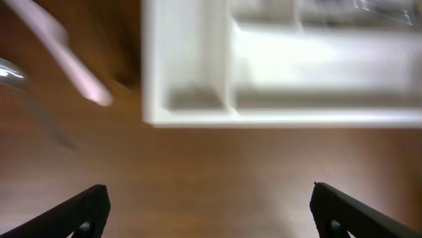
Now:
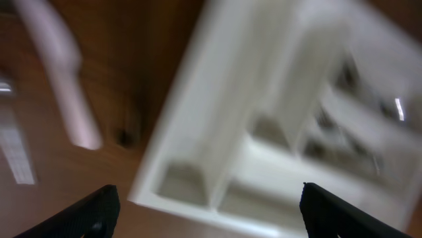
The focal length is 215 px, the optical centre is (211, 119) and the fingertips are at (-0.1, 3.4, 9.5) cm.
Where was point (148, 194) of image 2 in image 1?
[160, 110]
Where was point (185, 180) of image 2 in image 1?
[197, 99]
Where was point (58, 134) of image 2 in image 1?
[70, 94]
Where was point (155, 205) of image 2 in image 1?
[172, 120]
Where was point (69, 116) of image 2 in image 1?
[72, 74]
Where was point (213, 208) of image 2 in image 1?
[231, 108]
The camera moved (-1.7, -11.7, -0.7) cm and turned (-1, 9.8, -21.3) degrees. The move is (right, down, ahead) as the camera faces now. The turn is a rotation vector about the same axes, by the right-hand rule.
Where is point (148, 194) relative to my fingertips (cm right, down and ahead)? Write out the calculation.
Same point in image 1: (160, 110)
Lens distortion: small
With the camera's turn undone = (160, 110) rotated by (1, -9.8, 21.3) degrees = (128, 80)
Shift in y = 80 - 194 = -114 px
Pixels from centre = 80 - 119 = -39 px
Depth = (focal length * move down - pixels from centre * move ahead) / shift = (215 * (-11.7) - (-39) * (-0.7)) / (-114) = (-2515.5 - 27.3) / (-114) = -2542.8 / (-114) = 22.3 cm
Right of the camera = (x - centre x) * depth / focal length = (148 - 211) * 22.3 / 215 = -6.5 cm
Down from the camera = (y - centre y) * depth / focal length = (194 - 119) * 22.3 / 215 = 7.8 cm
Offset = (right, down, depth) - fingertips = (-6.5, 7.8, 22.3) - (-0.1, 3.4, 9.5) = (-6.4, 4.4, 12.8) cm
Between the fingers? no
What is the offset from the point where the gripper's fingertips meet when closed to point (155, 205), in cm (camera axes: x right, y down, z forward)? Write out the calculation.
Same point in image 1: (172, 120)
Lens distortion: small
With the camera's turn undone = (172, 120) rotated by (1, -9.8, 21.3) degrees = (136, 94)
Shift in y = 94 - 205 = -111 px
Pixels from centre = 94 - 119 = -25 px
Depth = (focal length * move down - pixels from centre * move ahead) / shift = (215 * (-11.7) - (-25) * (-0.7)) / (-111) = (-2515.5 - 17.5) / (-111) = -2533 / (-111) = 22.8 cm
Right of the camera = (x - centre x) * depth / focal length = (155 - 211) * 22.8 / 215 = -5.9 cm
Down from the camera = (y - centre y) * depth / focal length = (205 - 119) * 22.8 / 215 = 9.1 cm
Offset = (right, down, depth) - fingertips = (-5.9, 9.1, 22.8) - (-0.1, 3.4, 9.5) = (-5.8, 5.7, 13.3) cm
Between the fingers? no
